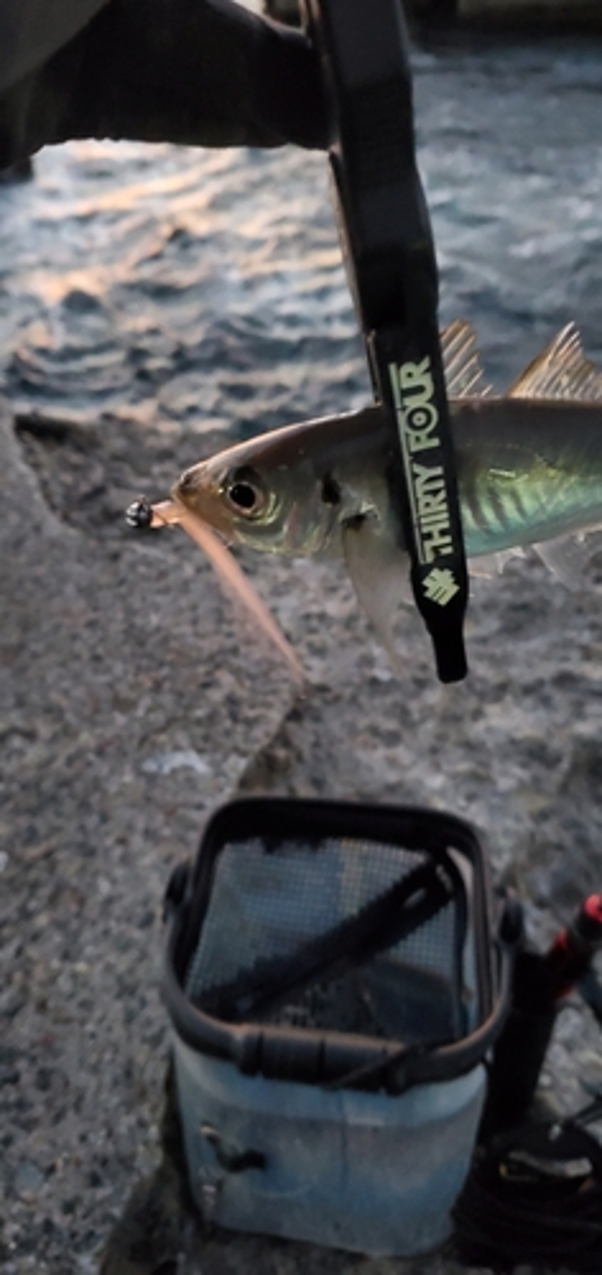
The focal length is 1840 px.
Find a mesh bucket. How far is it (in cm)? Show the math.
Position in the image: (330, 1021)
Endpoints: (330, 807), (340, 1245)
Size in the image = √((340 - 330)² + (1245 - 807)²) = 438 px
True size ≈ 25.0 cm
Depth = focal length · true size / size in the image = 1840 · 25.0 / 438 = 105.0 cm
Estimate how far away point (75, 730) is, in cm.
139.0
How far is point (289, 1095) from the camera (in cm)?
95.7
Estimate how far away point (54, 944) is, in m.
1.200
